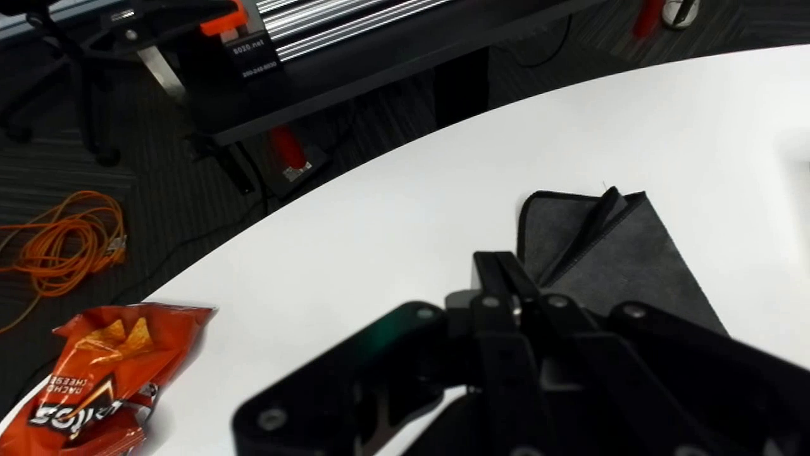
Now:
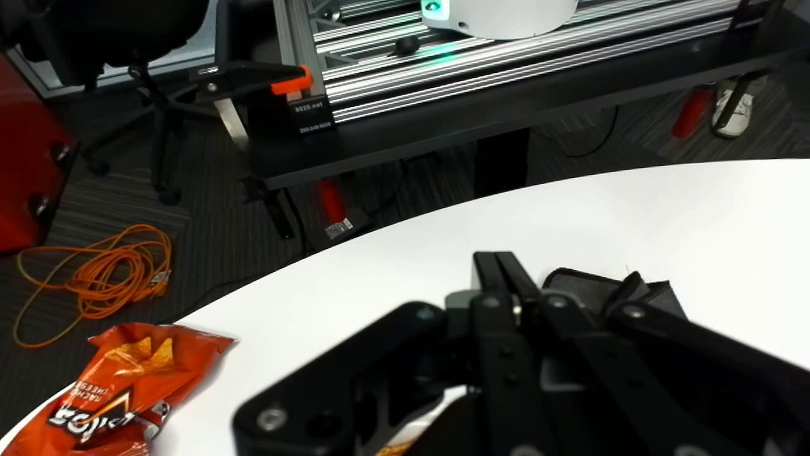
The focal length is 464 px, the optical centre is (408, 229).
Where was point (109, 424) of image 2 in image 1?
[96, 416]
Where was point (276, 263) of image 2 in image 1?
[237, 212]
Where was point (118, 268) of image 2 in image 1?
[68, 241]
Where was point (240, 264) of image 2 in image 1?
[200, 219]
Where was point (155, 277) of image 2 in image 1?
[111, 245]
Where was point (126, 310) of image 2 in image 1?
[87, 282]
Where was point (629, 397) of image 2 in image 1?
on the gripper
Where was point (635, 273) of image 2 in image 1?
[612, 189]
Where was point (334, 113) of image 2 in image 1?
[278, 50]
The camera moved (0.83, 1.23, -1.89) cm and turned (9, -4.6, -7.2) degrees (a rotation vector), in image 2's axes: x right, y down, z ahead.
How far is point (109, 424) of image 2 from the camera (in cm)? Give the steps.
Match in image 1: (96, 416)
Lens distortion: small
With the camera's turn undone = (96, 416) rotated by (-9, 4.6, 7.2) degrees = (102, 454)
Shift in y = 454 - 424 = 30 px
Pixels from centre = 454 - 229 = 225 px
Depth = (focal length · move down - pixels from centre · move ahead) / shift = (464 · 1.23 - 225 · (-1.89)) / 30 = (570.72 - (-425.25)) / 30 = 995.97 / 30 = 33.2 cm
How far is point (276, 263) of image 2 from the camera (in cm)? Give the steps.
Match in image 1: (237, 212)
Lens distortion: small
With the camera's turn undone = (237, 212) rotated by (-9, 4.6, 7.2) degrees = (277, 266)
Shift in y = 266 - 263 = 3 px, too small to triangulate
Estimated depth ≈ 139.6 cm
